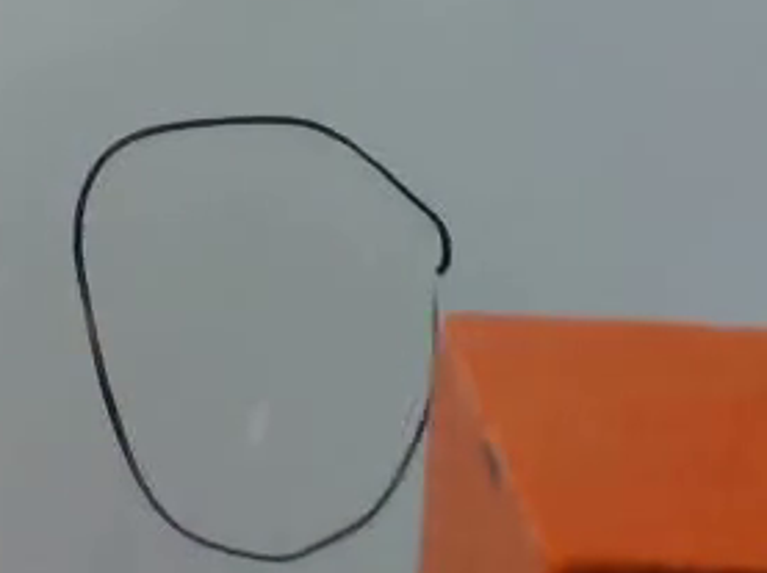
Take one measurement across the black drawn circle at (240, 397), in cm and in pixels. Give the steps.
True size: about 10.8 cm
Edge pixels: (219, 553), (279, 114)
Apparent size = sqrt((279 - 219)^2 + (553 - 114)^2) = 443 px
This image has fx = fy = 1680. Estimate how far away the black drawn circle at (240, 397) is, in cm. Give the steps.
Depth = focal length * true size / apparent size = 1680 * 10.8 / 443 = 41.0 cm
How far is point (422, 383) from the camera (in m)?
0.396
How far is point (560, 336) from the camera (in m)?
0.131
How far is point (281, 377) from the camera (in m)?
0.393
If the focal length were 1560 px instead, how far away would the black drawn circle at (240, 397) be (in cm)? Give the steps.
Depth = focal length * true size / apparent size = 1560 * 10.8 / 443 = 38.0 cm
